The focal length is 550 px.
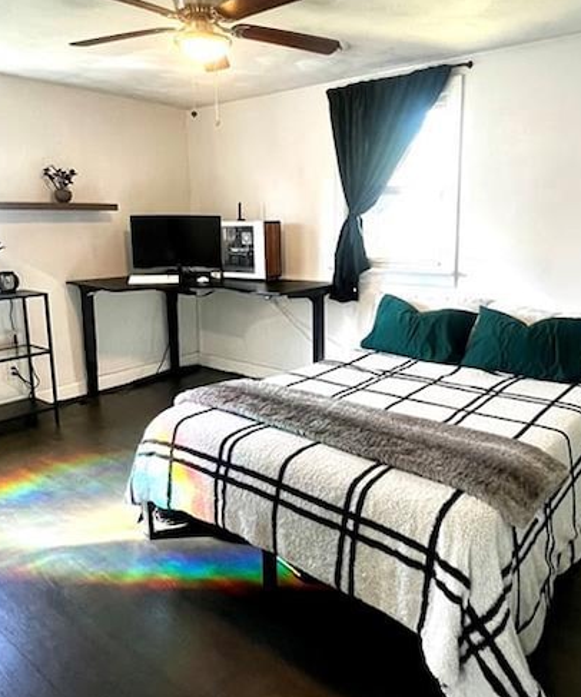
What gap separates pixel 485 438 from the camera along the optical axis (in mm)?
1969

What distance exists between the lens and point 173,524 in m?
2.58

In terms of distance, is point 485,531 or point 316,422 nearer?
point 485,531

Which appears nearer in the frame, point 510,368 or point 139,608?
point 139,608

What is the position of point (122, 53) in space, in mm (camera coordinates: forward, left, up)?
(3244, 995, 1766)

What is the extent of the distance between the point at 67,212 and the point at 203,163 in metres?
1.30

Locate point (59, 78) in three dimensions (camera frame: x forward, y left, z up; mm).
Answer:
(3884, 1622, 1921)

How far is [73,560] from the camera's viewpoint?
94.8 inches

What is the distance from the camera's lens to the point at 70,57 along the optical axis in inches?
133

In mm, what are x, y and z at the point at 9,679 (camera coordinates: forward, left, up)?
(1821, 858, -1010)

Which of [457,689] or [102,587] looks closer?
[457,689]

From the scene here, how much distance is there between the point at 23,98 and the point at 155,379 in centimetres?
239

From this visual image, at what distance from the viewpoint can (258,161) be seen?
4545 mm

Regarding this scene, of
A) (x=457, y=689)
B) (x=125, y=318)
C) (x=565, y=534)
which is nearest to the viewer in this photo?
(x=457, y=689)

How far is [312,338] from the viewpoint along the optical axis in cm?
434

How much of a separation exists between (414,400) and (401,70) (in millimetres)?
2372

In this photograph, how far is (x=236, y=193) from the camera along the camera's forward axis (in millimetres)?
4765

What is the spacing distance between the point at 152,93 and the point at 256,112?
83 centimetres

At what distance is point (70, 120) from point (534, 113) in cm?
332

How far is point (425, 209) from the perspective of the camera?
365 cm

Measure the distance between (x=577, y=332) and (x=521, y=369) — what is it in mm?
351

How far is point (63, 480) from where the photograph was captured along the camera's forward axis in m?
3.12

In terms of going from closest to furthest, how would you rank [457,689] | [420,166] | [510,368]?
[457,689]
[510,368]
[420,166]
